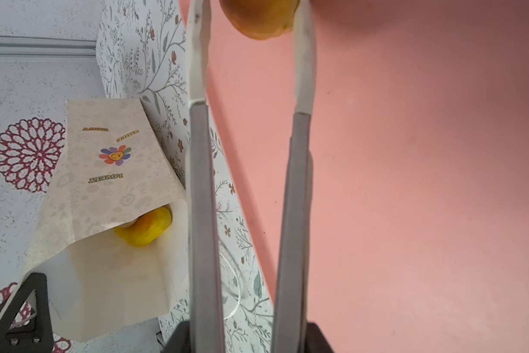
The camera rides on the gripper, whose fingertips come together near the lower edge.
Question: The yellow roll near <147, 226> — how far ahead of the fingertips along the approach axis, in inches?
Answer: 11.9

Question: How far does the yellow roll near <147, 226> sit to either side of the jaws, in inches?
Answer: 6.0 left

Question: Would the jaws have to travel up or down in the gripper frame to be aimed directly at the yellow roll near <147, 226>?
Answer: down

